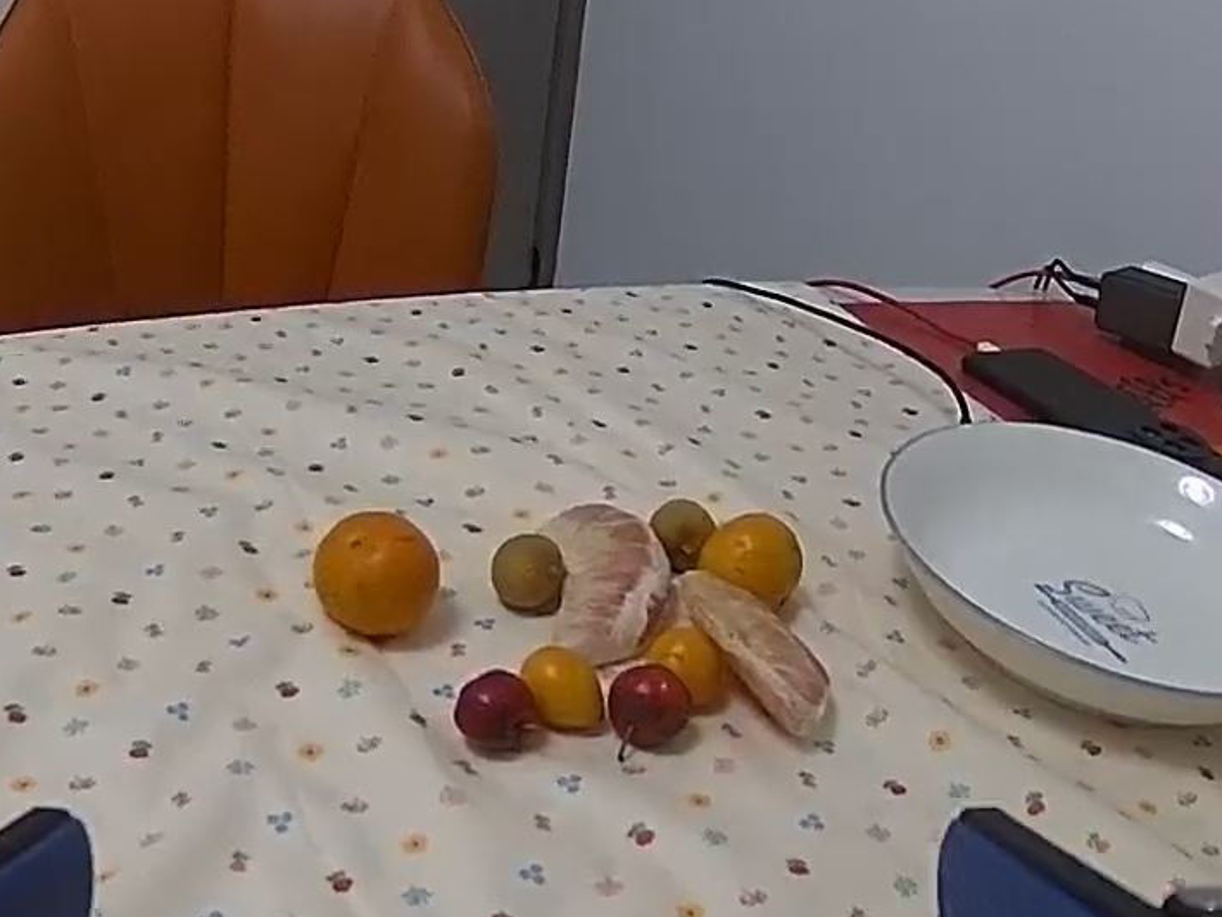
Would the round orange citrus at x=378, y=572 sit on the left once the photo is rotated through 180 degrees? no
Swinging the camera to the right, is the white bowl at x=1136, y=588 lost from view earlier or later than the middle of the current shot? later
When a scanner sweeps this picture from top to bottom, does it reach the small dark red fruit at x=494, y=714 later than the round orange citrus? yes
